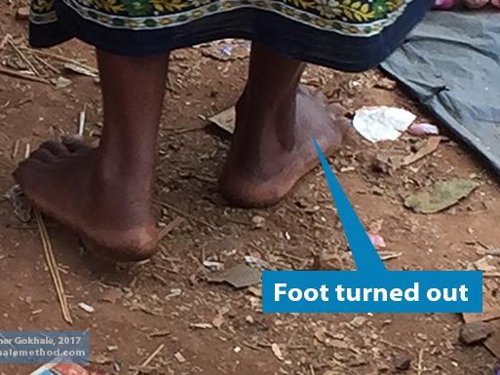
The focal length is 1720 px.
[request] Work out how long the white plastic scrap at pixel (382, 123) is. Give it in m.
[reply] 0.08 metres.
